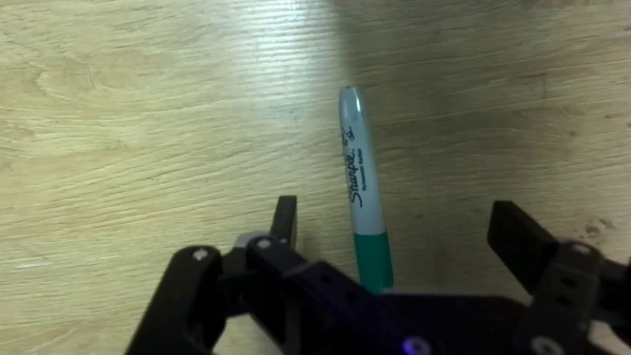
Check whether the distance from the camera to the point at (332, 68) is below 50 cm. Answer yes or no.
Yes
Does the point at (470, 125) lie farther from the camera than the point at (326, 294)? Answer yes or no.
Yes
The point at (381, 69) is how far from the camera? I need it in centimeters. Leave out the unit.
22
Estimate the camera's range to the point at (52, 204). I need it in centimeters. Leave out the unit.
23
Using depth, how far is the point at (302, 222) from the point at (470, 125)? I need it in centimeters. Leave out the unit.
12
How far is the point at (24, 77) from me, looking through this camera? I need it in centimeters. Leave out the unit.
22
